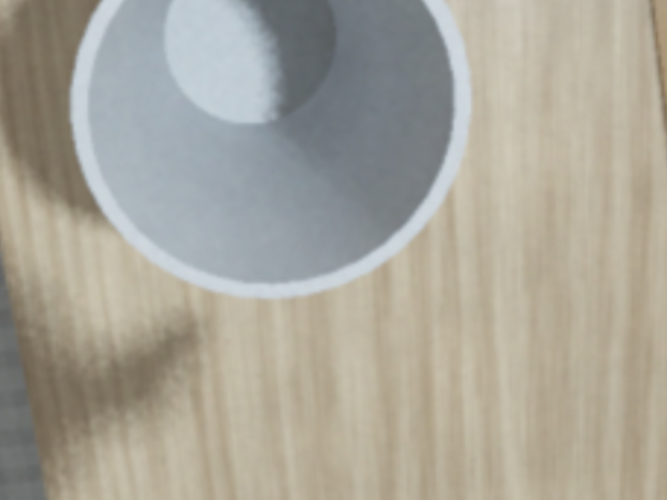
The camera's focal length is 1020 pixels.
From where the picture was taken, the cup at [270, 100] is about 28.6 cm away.
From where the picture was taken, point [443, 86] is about 20.3 cm away.
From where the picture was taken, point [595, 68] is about 29.8 cm away.
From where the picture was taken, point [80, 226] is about 29.6 cm away.
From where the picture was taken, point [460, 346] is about 32.5 cm away.
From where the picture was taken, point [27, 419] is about 123.3 cm away.
